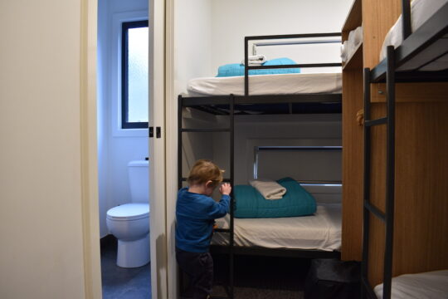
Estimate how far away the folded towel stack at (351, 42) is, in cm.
170.6
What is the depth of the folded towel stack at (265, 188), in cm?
218.8
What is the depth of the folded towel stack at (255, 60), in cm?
216.7
